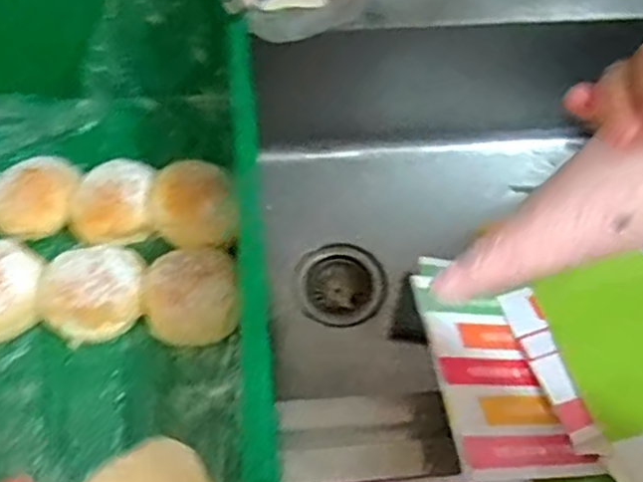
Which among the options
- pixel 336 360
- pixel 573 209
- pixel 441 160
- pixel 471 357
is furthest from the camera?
pixel 441 160

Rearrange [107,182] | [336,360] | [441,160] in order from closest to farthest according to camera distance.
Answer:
[107,182] → [336,360] → [441,160]

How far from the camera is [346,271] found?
905 millimetres

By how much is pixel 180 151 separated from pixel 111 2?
16.1 cm

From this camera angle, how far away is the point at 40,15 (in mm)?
607

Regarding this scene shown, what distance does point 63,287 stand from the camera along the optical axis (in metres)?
0.57

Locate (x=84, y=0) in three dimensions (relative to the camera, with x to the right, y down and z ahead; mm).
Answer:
(-199, -202, 599)

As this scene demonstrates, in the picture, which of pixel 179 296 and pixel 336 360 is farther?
pixel 336 360

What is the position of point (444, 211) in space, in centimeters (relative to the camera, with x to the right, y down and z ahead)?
(16.8, -4.0, 98.6)

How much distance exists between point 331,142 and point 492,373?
478 millimetres

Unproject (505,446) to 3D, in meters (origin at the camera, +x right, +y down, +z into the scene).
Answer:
(0.130, 0.145, 0.517)

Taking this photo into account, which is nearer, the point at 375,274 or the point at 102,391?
the point at 102,391

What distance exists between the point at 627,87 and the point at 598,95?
13mm

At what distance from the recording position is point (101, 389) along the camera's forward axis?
57.1 cm

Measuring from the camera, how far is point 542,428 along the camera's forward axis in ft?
1.77

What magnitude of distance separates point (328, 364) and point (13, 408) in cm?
39.6

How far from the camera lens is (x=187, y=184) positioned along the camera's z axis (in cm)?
62.4

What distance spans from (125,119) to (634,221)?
0.52 meters

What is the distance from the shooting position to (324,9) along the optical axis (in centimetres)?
78.8

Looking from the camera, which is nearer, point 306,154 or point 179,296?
point 179,296

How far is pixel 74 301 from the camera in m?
0.56

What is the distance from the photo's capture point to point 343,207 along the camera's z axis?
97.1 centimetres

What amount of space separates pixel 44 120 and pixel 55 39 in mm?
89
